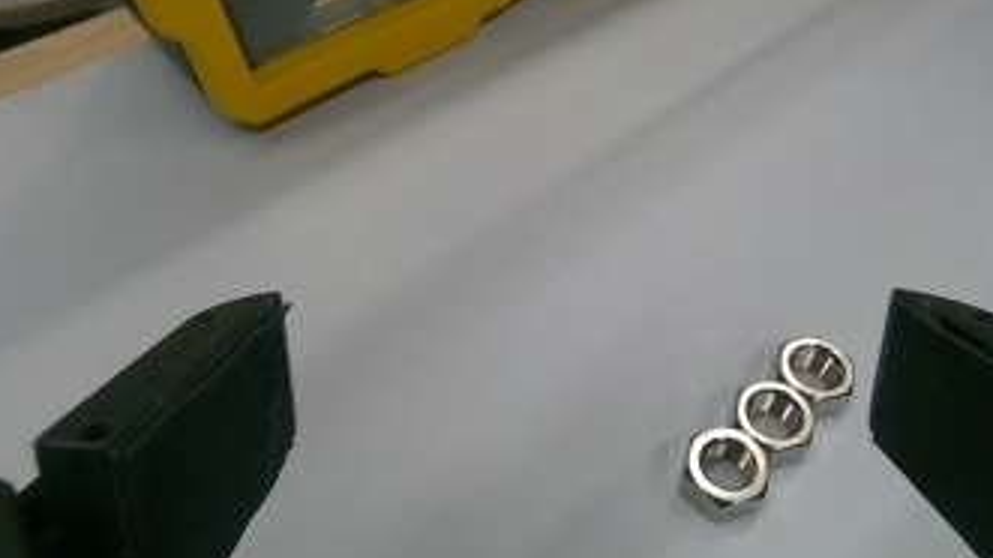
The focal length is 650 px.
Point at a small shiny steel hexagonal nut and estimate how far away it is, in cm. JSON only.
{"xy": [727, 469], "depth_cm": 18.2}
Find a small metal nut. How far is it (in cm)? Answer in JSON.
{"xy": [772, 409], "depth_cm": 19.1}
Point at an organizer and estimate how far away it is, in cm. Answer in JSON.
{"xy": [292, 7], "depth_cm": 27.5}
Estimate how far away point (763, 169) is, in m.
0.257
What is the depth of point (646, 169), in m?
0.261
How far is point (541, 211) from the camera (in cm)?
24.9
